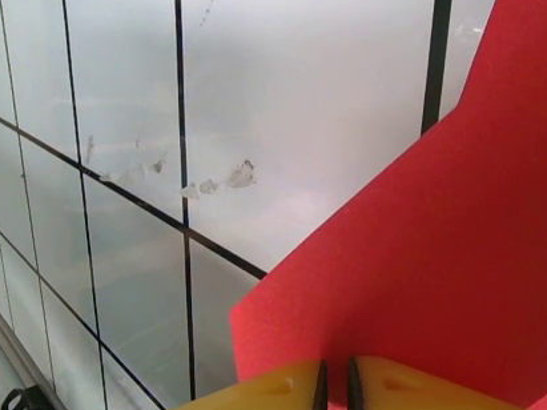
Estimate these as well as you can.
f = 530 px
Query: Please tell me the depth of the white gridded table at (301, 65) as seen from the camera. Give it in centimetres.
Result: Around 13.2 centimetres.
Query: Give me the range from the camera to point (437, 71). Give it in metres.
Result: Approximately 0.102 metres.
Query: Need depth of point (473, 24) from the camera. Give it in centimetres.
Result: The camera is 9.4 centimetres from point (473, 24).
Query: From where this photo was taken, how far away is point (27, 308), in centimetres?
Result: I'd say 42.9 centimetres.
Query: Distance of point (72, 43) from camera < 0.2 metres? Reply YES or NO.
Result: NO.
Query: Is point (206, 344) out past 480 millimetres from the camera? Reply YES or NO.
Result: NO.
